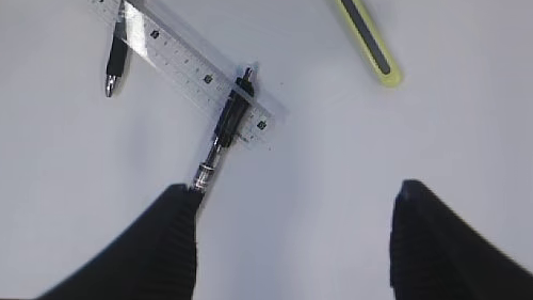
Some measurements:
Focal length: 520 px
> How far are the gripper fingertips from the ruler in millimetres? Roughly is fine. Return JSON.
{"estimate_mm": 275}
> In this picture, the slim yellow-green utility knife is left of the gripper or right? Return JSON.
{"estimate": "right"}
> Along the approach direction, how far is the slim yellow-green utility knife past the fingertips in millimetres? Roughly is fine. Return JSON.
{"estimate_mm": 245}
